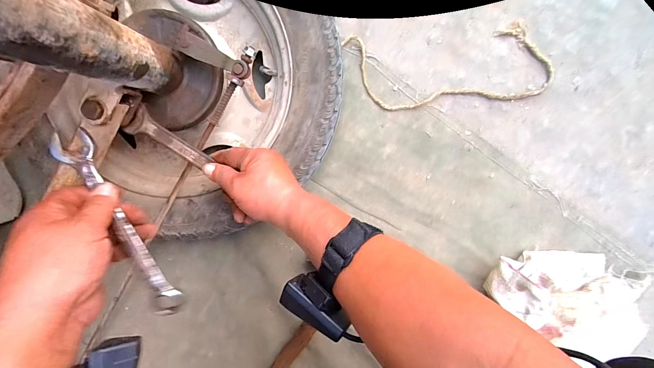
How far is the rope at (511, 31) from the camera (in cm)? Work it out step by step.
Edges: (360, 75), (550, 59)
Physical size across the view ≈ 28.3 cm
Size in the image = √((550 − 360)² + (75 − 59)²) = 191 px
Focal length ≈ 300 px
Distance from the camera = focal length × physical size ÷ size in the image = 300 × 28.3 ÷ 191 = 44.5 cm
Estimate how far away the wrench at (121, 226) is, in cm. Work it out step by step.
Edges: (55, 131), (177, 310)
Physical size across the view ≈ 21.0 cm
Size in the image = √((177 − 55)² + (310 − 131)²) = 217 px
Distance from the camera = focal length × physical size ÷ size in the image = 300 × 21.0 ÷ 217 = 29.0 cm
